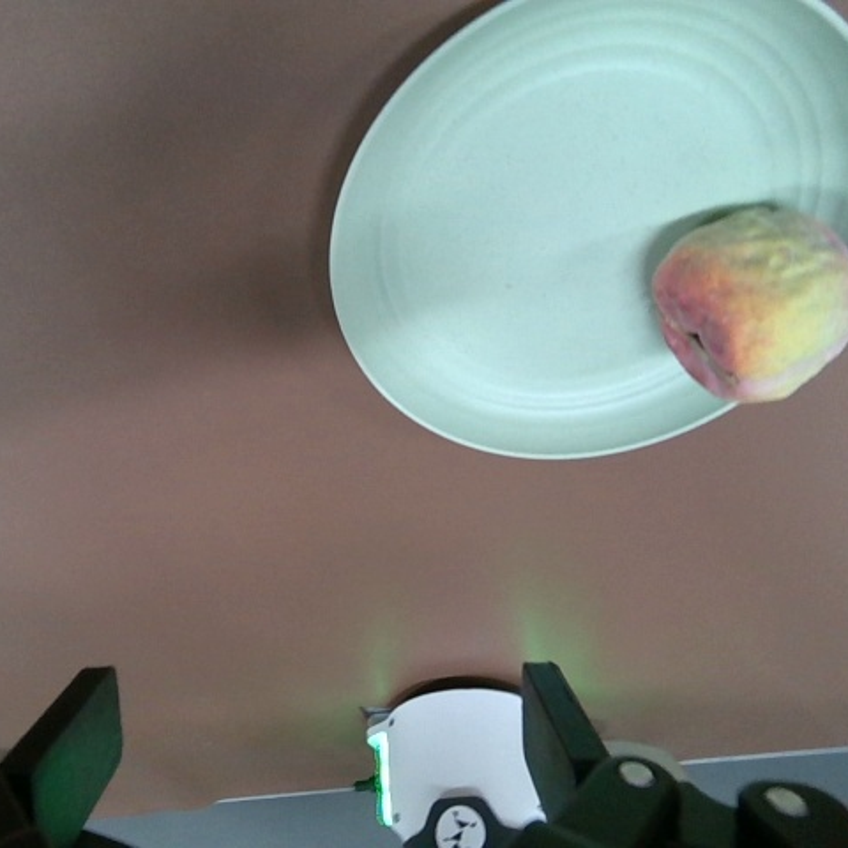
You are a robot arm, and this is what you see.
The peach is the target. How far do I shift sideways and vertically to align?
=> right 160 millimetres, up 95 millimetres
What forward distance along the approach axis separates the fingertips from the peach?
=> roughly 103 millimetres
